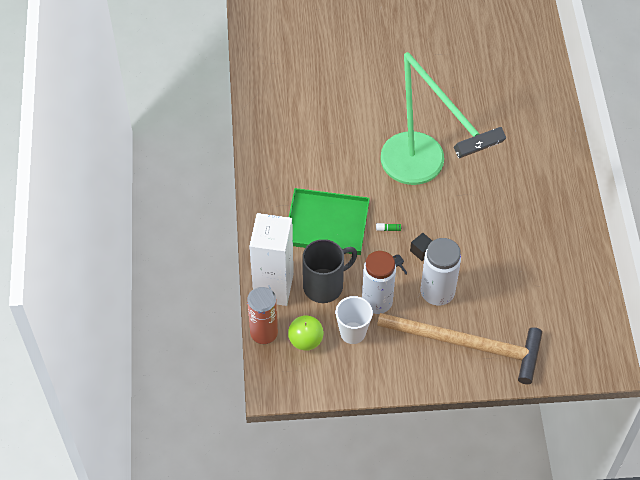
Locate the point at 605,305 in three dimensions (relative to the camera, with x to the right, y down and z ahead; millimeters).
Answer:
(556, 128, 2546)

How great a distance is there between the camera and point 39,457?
10.989 ft

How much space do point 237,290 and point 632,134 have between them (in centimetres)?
128.4

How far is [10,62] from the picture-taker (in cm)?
405.6

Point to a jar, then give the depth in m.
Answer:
(379, 281), 2.426 m

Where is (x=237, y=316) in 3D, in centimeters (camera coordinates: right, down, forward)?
(-22.6, 20.9, 357.4)

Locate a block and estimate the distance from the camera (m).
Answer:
(420, 246), 2.579 m

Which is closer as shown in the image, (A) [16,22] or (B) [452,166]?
(B) [452,166]

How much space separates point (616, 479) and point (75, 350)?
1095 millimetres

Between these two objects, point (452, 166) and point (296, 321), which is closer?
point (296, 321)

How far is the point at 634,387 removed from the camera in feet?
8.042

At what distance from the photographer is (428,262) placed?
2.443 m

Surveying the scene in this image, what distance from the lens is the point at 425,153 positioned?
2.720m

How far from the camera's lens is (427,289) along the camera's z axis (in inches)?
98.72

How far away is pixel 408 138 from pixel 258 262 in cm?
46.9

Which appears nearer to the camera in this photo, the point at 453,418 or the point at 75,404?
the point at 75,404

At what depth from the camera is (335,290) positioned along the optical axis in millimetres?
2521

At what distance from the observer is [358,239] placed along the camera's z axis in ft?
8.606

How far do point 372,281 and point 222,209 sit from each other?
1.394m
